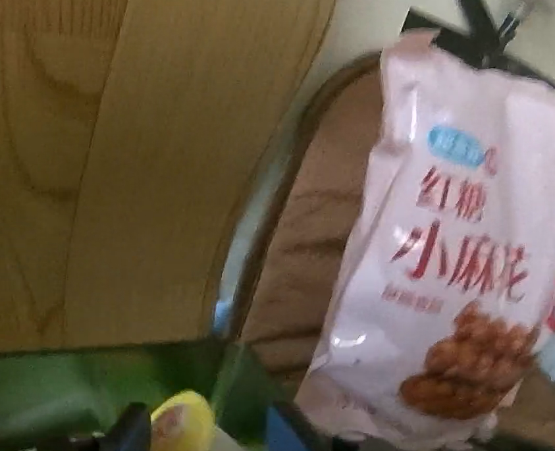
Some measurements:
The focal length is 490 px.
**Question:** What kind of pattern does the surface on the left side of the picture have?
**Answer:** It has a wood grain pattern with darker wavy lines.

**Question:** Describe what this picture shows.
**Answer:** A pale pink snack bag with red Chinese writing is held up by a black clip or gripper on the right, with a wood-grained surface on the left and a green object below.

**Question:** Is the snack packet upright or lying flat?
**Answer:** It is roughly upright, leaning slightly to one side.

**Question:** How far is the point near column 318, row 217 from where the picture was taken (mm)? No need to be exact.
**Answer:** 287mm

